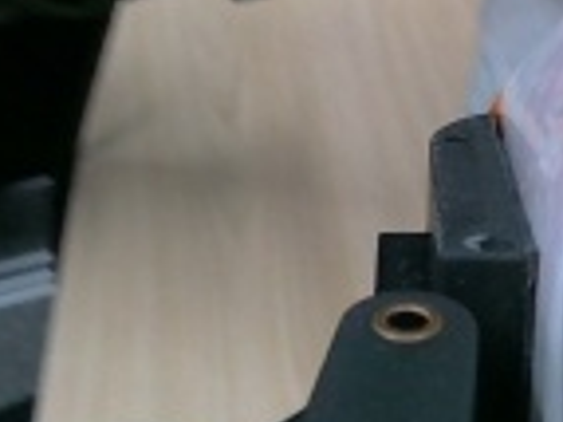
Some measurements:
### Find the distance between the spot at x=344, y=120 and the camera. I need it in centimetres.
About 36.5 centimetres.

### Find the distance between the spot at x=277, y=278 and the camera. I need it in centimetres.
About 30.8 centimetres.

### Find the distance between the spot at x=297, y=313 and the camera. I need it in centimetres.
About 29.3 centimetres.

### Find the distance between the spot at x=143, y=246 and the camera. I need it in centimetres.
About 34.0 centimetres.

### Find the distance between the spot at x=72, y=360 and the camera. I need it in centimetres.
About 30.6 centimetres.

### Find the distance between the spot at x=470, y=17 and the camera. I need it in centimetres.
About 39.9 centimetres.

